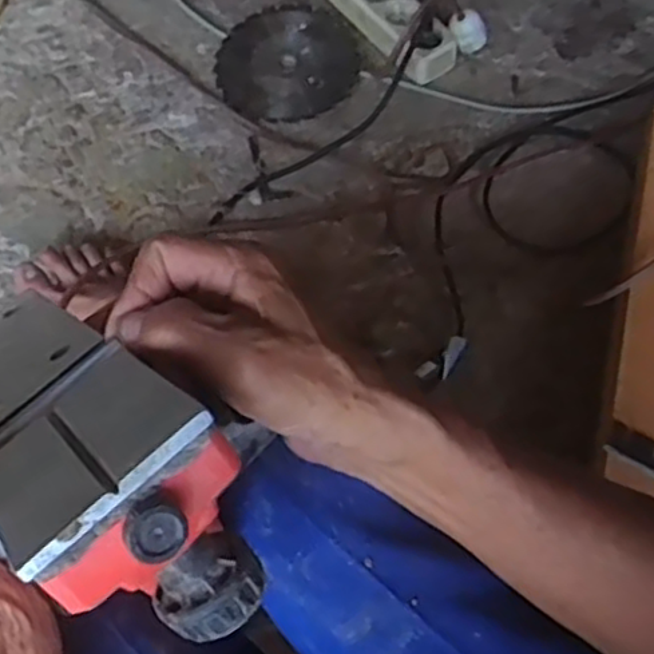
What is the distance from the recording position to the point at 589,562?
0.374 meters

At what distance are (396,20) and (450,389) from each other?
436 mm

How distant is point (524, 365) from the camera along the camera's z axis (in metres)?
0.821

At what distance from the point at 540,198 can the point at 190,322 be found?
651 millimetres

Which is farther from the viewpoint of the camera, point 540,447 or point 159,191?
point 159,191

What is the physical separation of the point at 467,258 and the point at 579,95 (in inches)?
9.99

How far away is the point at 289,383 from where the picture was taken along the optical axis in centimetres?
33.6

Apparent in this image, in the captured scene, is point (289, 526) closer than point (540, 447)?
Yes

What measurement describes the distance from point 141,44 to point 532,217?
50.3 cm

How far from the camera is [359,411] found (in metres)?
0.350

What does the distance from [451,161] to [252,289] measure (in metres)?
0.626

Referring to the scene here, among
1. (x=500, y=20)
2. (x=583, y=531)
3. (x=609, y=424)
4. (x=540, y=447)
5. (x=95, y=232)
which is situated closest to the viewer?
(x=583, y=531)

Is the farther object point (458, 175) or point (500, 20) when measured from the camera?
point (500, 20)

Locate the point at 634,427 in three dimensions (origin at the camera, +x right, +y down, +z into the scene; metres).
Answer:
(0.260, 0.085, 0.710)

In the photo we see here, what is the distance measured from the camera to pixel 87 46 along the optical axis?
1047mm

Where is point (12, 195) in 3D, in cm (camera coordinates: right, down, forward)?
(-34.2, -14.1, 95.2)

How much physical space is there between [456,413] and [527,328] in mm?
110

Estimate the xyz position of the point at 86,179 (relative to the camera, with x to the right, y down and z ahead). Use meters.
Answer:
(-0.262, -0.159, 0.953)

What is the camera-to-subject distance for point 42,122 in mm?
997

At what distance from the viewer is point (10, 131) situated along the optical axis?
993 mm

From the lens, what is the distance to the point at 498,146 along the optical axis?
94.4 centimetres

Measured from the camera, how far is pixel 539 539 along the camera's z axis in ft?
1.216

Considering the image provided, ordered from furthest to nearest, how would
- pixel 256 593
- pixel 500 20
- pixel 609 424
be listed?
1. pixel 500 20
2. pixel 609 424
3. pixel 256 593
